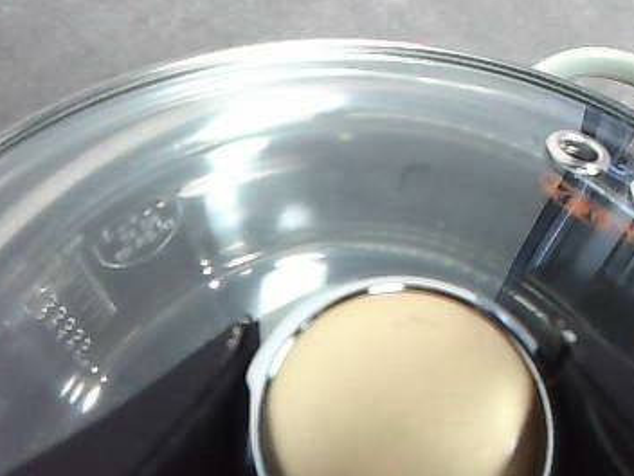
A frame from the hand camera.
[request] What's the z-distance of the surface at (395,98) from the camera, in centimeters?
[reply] 20.1 cm
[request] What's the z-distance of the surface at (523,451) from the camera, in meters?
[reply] 0.101 m
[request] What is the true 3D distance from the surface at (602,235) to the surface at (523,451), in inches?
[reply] 4.0 in
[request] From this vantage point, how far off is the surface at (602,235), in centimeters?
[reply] 19.0 cm
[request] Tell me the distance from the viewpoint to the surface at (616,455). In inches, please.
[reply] 3.6 in
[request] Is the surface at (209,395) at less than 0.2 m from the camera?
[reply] Yes
